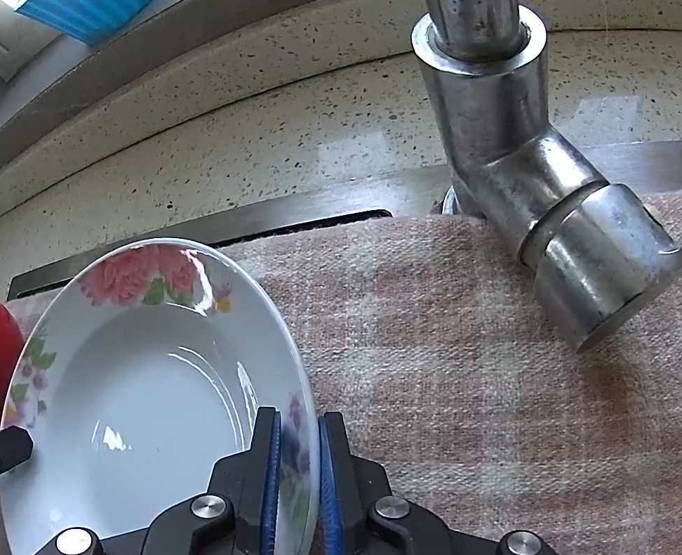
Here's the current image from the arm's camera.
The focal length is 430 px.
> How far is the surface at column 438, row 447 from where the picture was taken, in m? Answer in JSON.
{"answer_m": 0.128}
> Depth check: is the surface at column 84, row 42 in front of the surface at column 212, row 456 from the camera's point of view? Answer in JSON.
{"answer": false}
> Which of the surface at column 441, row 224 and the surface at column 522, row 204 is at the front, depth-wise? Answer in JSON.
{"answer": "surface at column 522, row 204"}
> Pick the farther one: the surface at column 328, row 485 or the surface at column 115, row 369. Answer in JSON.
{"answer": "surface at column 115, row 369"}
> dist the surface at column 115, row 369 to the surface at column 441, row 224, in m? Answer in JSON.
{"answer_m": 0.155}
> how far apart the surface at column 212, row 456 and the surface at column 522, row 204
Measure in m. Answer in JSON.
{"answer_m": 0.136}
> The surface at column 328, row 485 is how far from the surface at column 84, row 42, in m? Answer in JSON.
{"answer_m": 0.338}
